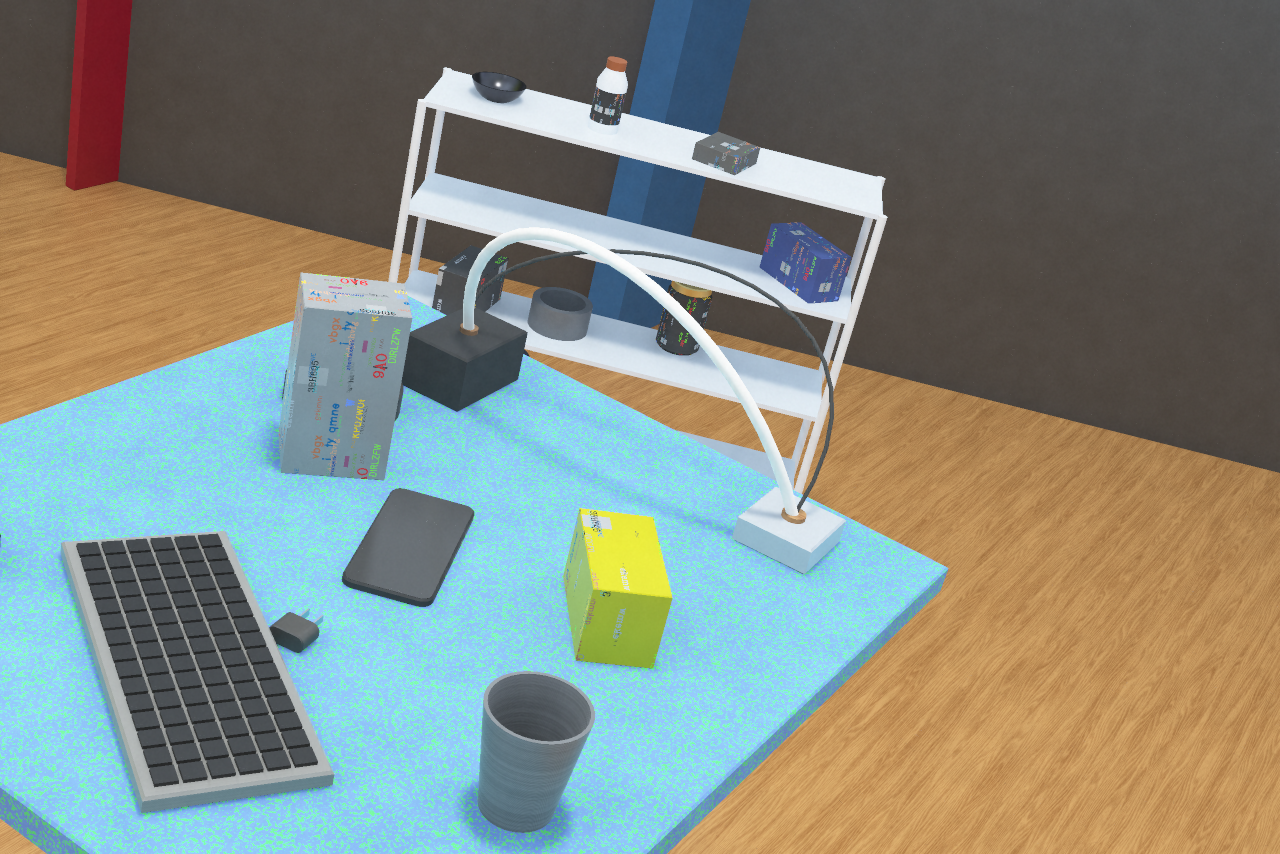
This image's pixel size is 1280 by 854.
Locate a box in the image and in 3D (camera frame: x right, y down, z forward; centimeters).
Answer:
[343, 376], at (-25.8, -4.4, 147.2)

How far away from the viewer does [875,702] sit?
296.7 cm

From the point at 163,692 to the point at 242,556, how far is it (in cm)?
20.9

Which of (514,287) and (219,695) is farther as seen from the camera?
(514,287)

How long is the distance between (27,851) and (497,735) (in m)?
1.37

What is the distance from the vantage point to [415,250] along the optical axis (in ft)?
9.23

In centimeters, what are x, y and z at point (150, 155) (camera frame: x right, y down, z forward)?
(-120.2, -66.7, 415.6)

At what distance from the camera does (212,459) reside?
1503mm

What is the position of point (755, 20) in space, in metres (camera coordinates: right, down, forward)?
(0.262, -0.923, 3.843)

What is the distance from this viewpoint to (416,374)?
1684 millimetres

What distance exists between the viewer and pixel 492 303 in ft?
9.09

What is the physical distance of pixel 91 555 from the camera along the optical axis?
4.314 feet

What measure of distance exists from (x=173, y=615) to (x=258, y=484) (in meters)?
0.23

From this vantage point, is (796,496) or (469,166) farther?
(469,166)

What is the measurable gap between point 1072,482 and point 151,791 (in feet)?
10.13

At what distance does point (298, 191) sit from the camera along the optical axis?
415.5 centimetres

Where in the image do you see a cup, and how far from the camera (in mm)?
(524,764), 1132 mm

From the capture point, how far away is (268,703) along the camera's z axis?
1209 millimetres

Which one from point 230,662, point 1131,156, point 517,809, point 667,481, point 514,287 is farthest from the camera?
point 514,287
